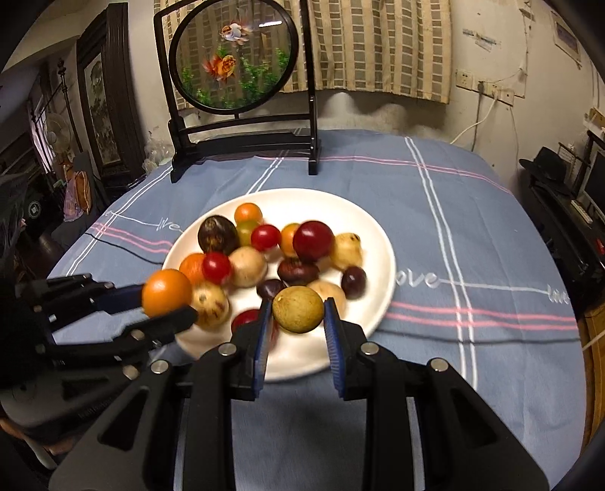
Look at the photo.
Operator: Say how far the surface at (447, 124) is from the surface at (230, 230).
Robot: I get 109.3 cm.
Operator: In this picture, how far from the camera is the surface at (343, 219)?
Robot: Somewhere near 28.8 cm.
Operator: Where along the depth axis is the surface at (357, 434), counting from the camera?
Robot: That's 13.3 cm.
